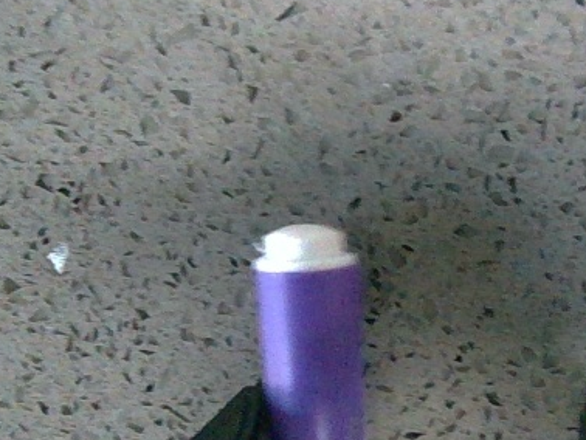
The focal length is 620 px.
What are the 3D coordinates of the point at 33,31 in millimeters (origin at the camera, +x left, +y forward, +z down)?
(42, 108, -30)

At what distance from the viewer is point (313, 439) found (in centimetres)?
9.0

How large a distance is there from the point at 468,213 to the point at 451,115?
15 mm

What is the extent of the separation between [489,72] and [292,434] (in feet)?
0.207

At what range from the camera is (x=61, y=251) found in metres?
0.108

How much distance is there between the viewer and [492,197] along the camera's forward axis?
0.096 m

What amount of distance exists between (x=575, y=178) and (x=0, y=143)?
9.4 cm

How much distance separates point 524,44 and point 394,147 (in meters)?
0.025

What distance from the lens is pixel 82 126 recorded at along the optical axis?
4.21 inches

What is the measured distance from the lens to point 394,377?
9.9cm

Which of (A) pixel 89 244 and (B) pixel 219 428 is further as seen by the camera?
(A) pixel 89 244

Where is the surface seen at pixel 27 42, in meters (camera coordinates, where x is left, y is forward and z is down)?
(0.043, 0.108, -0.028)

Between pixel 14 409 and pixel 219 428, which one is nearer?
pixel 219 428

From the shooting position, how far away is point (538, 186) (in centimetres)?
9.5

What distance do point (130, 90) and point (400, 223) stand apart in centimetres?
4.8

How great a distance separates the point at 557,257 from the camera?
0.310ft

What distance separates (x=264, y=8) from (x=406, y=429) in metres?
0.072

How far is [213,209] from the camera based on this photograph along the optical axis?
103 millimetres

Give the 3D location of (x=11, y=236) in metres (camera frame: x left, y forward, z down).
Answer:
(0.047, 0.110, 0.003)

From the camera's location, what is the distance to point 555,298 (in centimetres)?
9.5
